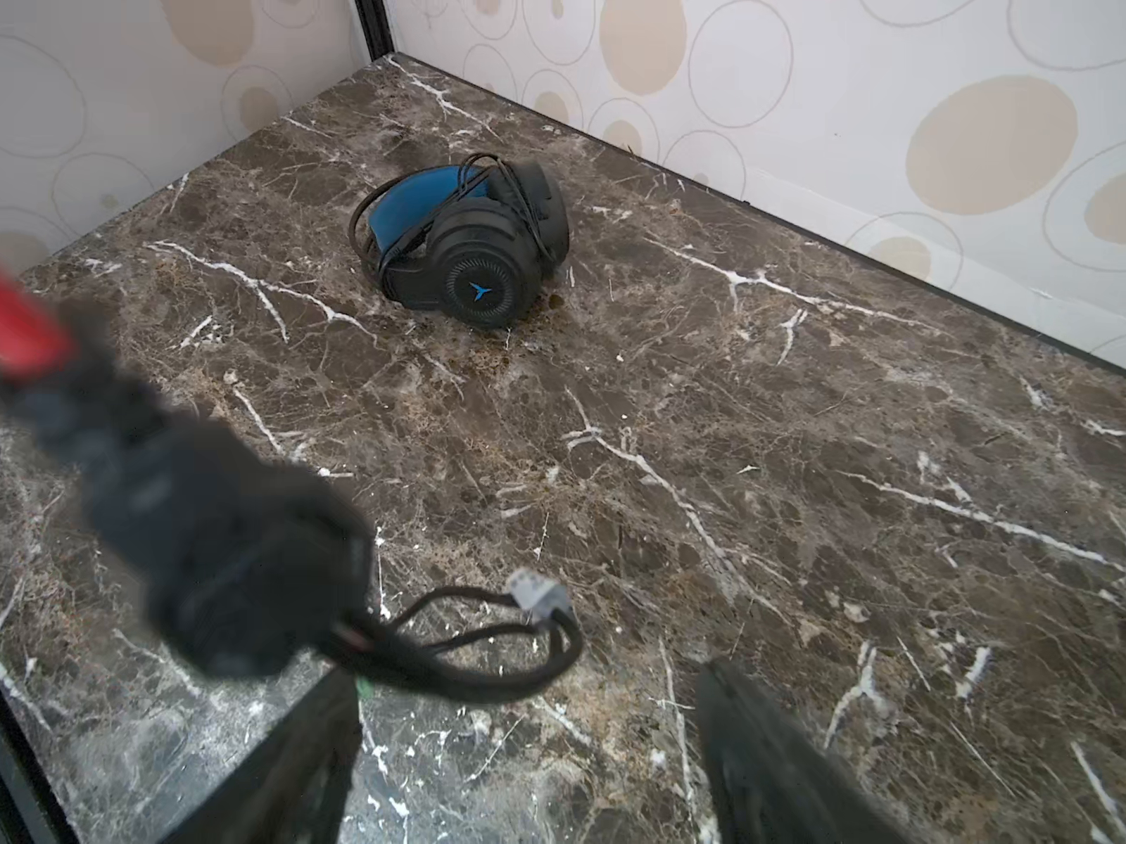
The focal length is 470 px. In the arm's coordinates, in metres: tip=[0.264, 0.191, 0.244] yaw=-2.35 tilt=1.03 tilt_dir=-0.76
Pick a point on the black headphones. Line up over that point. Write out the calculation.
Black headphones: pixel (464, 244)
Going straight down, the gripper lands at: (541, 717)
Offset right in the image: about -0.052 m
Offset up in the image: about 0.294 m
Image right, in the arm's axes = (cos(yaw), sin(yaw)) = (cos(-2.35), sin(-2.35)) = (-0.703, -0.711)
Image up, in the arm's axes = (-sin(yaw), cos(yaw)) = (0.711, -0.703)
Move = offset right * image right + offset up * image up = -0.052 * (-0.703, -0.711) + 0.294 * (0.711, -0.703) = (0.246, -0.170) m
Goal = tip + move = (0.264, 0.191) + (0.246, -0.170) = (0.510, 0.021) m
Length of the move = sqrt(0.246^2 + (-0.170)^2) = 0.299 m
Lined up already (within 0.02 m)? 0.299 >= 0.02, so no
